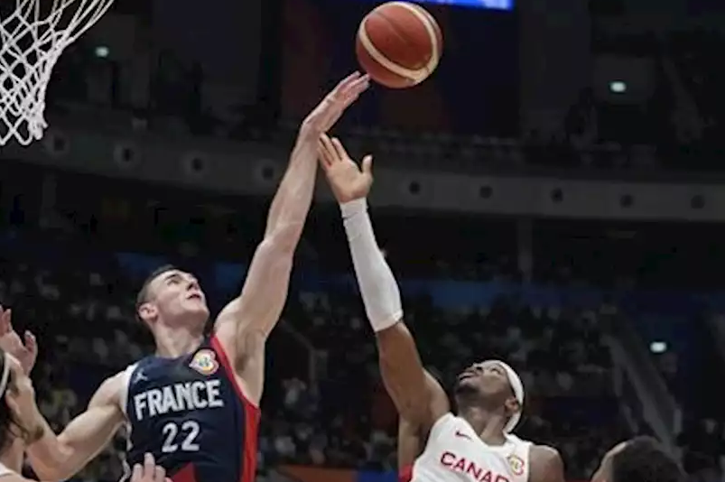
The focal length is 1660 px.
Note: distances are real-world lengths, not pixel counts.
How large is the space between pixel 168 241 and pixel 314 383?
2.91 meters

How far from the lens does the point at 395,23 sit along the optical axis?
21.1 ft

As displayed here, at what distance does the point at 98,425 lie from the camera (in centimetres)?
537

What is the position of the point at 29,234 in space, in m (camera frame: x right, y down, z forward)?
(-4.34, -0.09, 21.55)

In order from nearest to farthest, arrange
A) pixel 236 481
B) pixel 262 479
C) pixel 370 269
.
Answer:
pixel 236 481, pixel 370 269, pixel 262 479

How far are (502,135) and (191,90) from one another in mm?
4832

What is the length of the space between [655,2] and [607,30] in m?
0.94

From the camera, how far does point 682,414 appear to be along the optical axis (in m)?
23.7

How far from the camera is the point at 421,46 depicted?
6.39m

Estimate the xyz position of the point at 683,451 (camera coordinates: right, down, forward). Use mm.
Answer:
(4354, 2856, 22503)

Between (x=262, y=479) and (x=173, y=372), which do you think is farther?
(x=262, y=479)

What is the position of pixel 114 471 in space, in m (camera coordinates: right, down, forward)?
(-2.79, 2.59, 18.52)

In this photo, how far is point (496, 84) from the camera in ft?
83.7

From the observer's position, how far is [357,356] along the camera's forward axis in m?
22.9

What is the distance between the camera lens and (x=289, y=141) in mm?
23370

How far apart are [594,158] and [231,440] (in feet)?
65.2

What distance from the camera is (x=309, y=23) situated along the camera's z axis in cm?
2478

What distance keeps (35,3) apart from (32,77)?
0.38 m

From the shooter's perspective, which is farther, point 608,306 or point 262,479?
point 608,306

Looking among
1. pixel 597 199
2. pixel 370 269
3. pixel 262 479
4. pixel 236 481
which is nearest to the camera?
pixel 236 481

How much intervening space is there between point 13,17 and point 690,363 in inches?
739

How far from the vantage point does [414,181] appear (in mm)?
23829

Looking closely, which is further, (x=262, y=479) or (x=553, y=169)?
(x=553, y=169)
